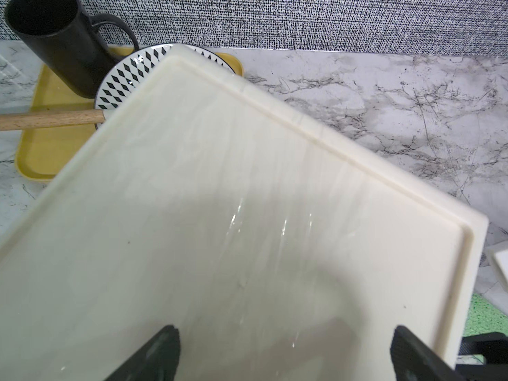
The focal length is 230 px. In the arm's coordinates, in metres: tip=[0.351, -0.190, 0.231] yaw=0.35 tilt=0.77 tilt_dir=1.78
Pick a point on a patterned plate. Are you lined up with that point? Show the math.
Patterned plate: at (128, 75)
Where the gripper would land if it went straight down: (280, 335)
Error right in the image ≈ -0.198 m
Error up in the image ≈ 0.289 m
Image right, in the arm's axes = (cos(yaw), sin(yaw)) = (cos(0.35), sin(0.35)) = (0.939, 0.343)
Image up, in the arm's axes = (-sin(yaw), cos(yaw)) = (-0.343, 0.939)
Move = error right × image right + error up × image up = -0.198 × (0.939, 0.343) + 0.289 × (-0.343, 0.939) = (-0.285, 0.203) m
New position = tip + move = (0.351, -0.190) + (-0.285, 0.203) = (0.066, 0.013) m
Distance to move = √((-0.285)² + 0.203²) = 0.350 m
Lined up (within 0.02 m)? 0.350 ≥ 0.02, so no
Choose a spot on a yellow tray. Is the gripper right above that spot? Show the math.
Yellow tray: at (48, 146)
Where the gripper would land if it went straight down: (280, 335)
Error right in the image ≈ -0.297 m
Error up in the image ≈ 0.188 m
Image right, in the arm's axes = (cos(yaw), sin(yaw)) = (cos(0.35), sin(0.35)) = (0.939, 0.343)
Image up, in the arm's axes = (-sin(yaw), cos(yaw)) = (-0.343, 0.939)
Move = error right × image right + error up × image up = -0.297 × (0.939, 0.343) + 0.188 × (-0.343, 0.939) = (-0.343, 0.075) m
New position = tip + move = (0.351, -0.190) + (-0.343, 0.075) = (0.008, -0.115) m
Distance to move = √((-0.343)² + 0.075²) = 0.351 m
Lined up (within 0.02 m)? 0.351 ≥ 0.02, so no
